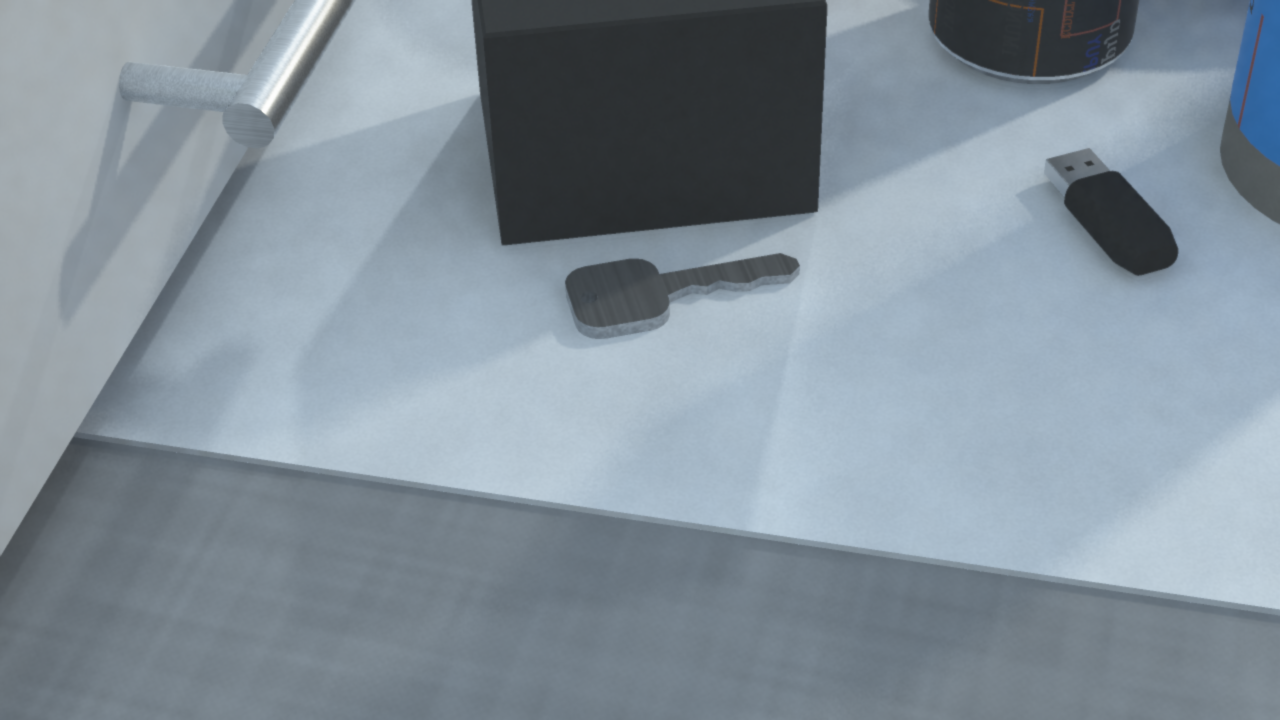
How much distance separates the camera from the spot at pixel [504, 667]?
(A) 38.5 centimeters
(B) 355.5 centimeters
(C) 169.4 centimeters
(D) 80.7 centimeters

A

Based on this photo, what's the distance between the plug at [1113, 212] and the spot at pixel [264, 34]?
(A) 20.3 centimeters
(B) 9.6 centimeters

A

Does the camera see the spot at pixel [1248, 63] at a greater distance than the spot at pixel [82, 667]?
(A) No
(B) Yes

B

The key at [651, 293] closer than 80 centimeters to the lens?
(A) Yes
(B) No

A

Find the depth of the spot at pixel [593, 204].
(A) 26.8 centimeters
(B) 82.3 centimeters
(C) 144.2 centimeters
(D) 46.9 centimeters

D

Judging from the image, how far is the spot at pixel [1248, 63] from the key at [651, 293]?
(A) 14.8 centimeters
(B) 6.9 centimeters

A

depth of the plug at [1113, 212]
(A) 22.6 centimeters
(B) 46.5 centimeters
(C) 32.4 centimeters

B

